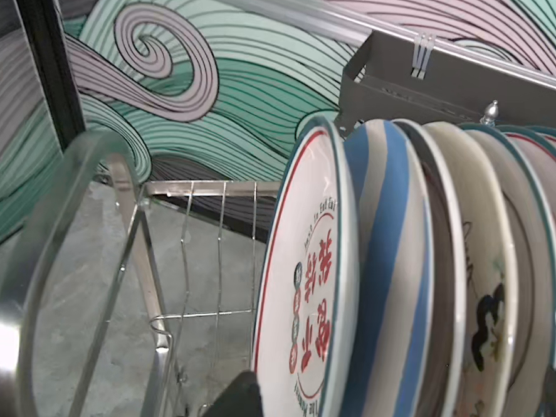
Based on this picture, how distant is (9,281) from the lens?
0.214 meters

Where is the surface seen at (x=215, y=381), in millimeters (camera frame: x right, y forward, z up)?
(-67, 606, -200)

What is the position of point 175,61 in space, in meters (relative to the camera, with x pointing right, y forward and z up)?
(-0.142, 0.666, 0.204)

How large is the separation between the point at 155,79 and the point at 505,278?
64.0cm

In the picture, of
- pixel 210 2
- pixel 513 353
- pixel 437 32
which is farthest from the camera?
pixel 210 2

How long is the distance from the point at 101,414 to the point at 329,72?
46.2 cm

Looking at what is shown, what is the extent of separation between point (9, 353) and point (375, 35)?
1.304 feet

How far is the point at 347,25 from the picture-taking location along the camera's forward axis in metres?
0.473

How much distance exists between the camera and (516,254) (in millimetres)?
175

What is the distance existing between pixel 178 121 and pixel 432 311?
2.080ft

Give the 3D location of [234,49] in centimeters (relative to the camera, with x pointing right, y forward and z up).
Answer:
(-5.5, 60.7, 20.7)

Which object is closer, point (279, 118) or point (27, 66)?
point (279, 118)

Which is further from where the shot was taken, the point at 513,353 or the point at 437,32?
the point at 437,32

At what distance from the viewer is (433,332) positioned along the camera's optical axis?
16.8 centimetres

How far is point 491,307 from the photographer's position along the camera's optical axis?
17.1 cm

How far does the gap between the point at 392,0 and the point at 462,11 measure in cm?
8.3

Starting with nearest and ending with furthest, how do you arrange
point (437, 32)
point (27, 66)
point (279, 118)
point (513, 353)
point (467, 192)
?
point (513, 353)
point (467, 192)
point (437, 32)
point (279, 118)
point (27, 66)

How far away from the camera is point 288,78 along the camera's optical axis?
59.6cm

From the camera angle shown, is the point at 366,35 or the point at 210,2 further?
the point at 210,2

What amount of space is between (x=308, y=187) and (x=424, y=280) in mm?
69

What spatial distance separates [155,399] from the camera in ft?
1.451

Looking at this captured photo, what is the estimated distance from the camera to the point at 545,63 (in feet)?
1.356

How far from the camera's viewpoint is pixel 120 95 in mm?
758
